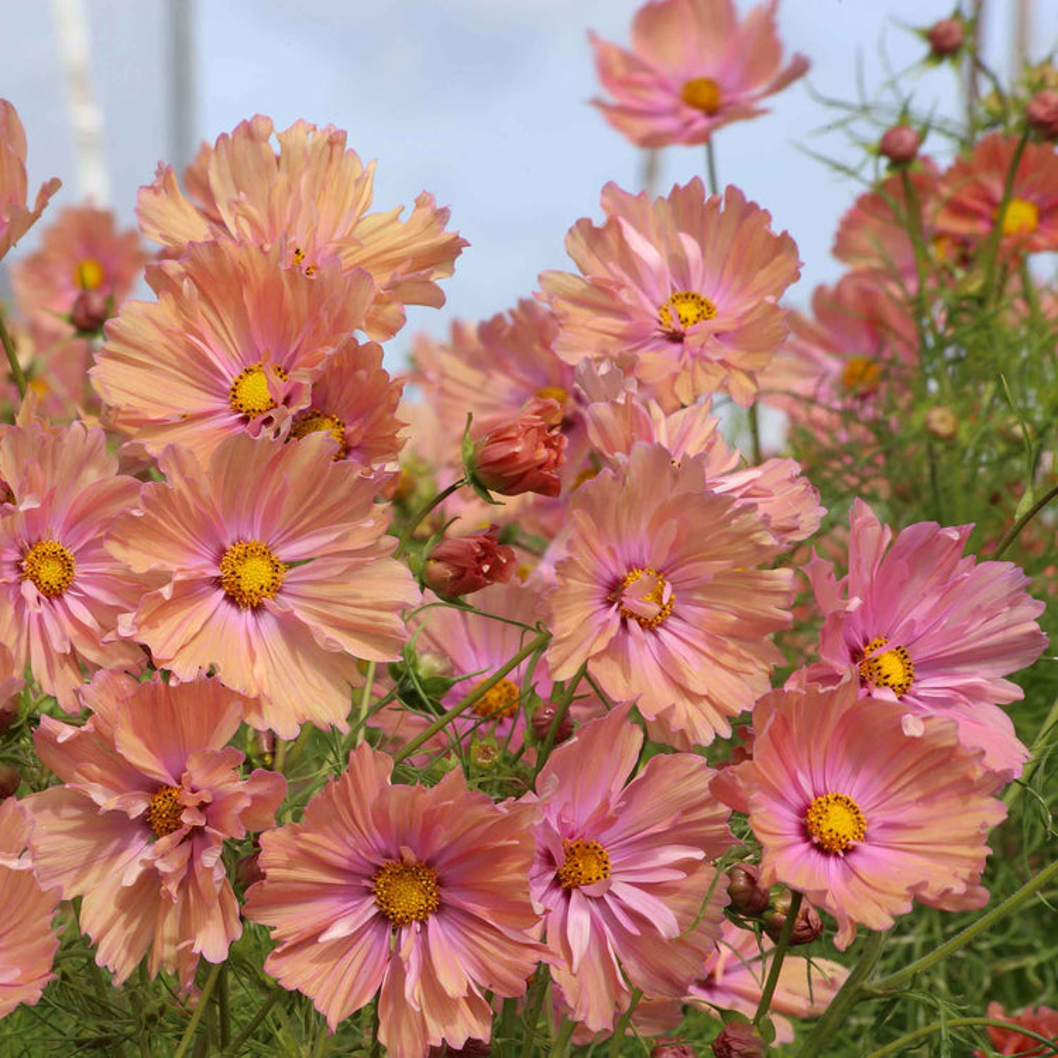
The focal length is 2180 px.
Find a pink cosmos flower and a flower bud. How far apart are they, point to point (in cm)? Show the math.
Pink cosmos flower: at (305, 213), depth: about 53.0 cm
Flower bud: at (522, 453), depth: about 51.2 cm
Offset in the image plane: about 7.9 cm
Depth offset = 53.0 - 51.2 = 1.8 cm
Distance = sqrt(offset in the image plane^2 + depth offset^2) = sqrt(7.9^2 + 1.8^2) = 8.1 cm
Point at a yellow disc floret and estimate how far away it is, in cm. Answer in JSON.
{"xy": [835, 823], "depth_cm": 49.5}
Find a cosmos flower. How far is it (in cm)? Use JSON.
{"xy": [625, 868], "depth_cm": 49.9}
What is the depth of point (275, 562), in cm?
49.6
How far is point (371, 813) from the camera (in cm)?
47.8
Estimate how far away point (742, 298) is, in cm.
57.1
